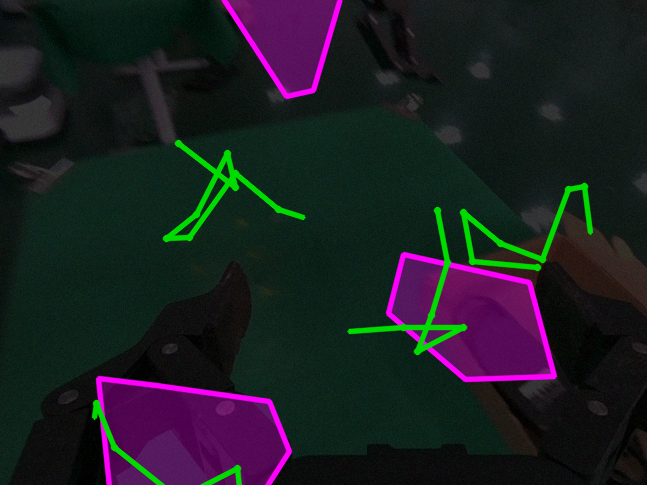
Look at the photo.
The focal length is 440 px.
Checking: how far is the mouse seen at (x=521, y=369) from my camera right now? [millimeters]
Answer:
350
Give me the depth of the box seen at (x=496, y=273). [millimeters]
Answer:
453
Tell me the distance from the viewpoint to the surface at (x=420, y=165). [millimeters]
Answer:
656
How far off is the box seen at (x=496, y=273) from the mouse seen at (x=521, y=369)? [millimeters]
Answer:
128
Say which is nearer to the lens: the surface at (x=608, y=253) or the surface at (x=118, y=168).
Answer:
surface at (x=608, y=253)
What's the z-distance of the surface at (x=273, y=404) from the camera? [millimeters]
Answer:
385
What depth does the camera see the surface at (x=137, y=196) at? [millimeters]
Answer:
603
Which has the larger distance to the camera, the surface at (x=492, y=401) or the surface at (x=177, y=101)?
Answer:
surface at (x=177, y=101)
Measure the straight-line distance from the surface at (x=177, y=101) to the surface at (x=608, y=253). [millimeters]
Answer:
2169
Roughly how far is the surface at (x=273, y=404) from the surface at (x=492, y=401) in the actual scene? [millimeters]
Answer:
186
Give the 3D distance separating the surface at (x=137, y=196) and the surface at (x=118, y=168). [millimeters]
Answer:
76
